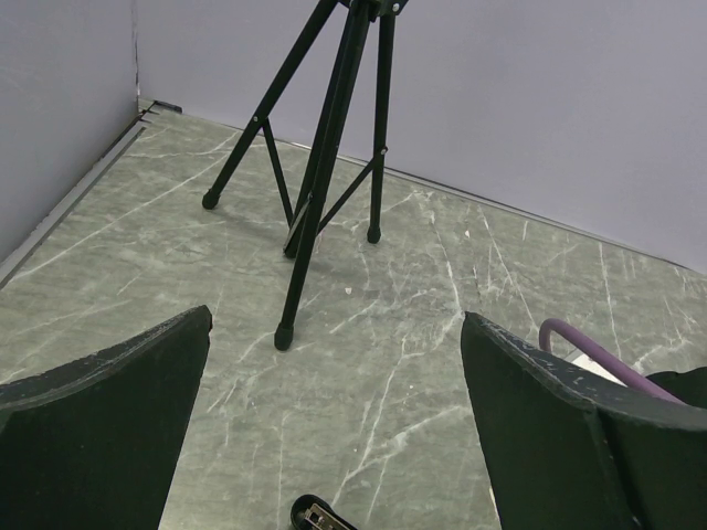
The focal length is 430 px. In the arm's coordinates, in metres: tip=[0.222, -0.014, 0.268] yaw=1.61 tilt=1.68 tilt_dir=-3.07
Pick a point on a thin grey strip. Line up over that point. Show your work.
Thin grey strip: at (35, 242)
Where the gripper would land: (238, 526)
Error right in the image ≈ -0.259 m
Error up in the image ≈ 0.242 m
Image right, in the arm's axes = (cos(yaw), sin(yaw)) = (cos(1.61), sin(1.61)) = (-0.039, 0.999)
Image up, in the arm's axes = (-sin(yaw), cos(yaw)) = (-0.999, -0.039)
Move = error right × image right + error up × image up = -0.259 × (-0.039, 0.999) + 0.242 × (-0.999, -0.039) = (-0.232, -0.268) m
Goal = tip + move = (0.222, -0.014) + (-0.232, -0.268) = (-0.010, -0.282) m
Distance to move = √((-0.232)² + (-0.268)²) = 0.354 m
Lined up before moving (within 0.02 m)? 0.354 ≥ 0.02, so no
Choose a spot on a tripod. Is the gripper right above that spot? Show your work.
Tripod: at (310, 218)
Where the gripper would land: (238, 526)
Error right in the image ≈ 0.005 m
Error up in the image ≈ 0.205 m
Image right, in the arm's axes = (cos(yaw), sin(yaw)) = (cos(1.61), sin(1.61)) = (-0.039, 0.999)
Image up, in the arm's axes = (-sin(yaw), cos(yaw)) = (-0.999, -0.039)
Move = error right × image right + error up × image up = 0.005 × (-0.039, 0.999) + 0.205 × (-0.999, -0.039) = (-0.205, -0.003) m
Goal = tip + move = (0.222, -0.014) + (-0.205, -0.003) = (0.017, -0.017) m
Distance to move = √((-0.205)² + (-0.003)²) = 0.205 m
Lined up (within 0.02 m)? 0.205 ≥ 0.02, so no
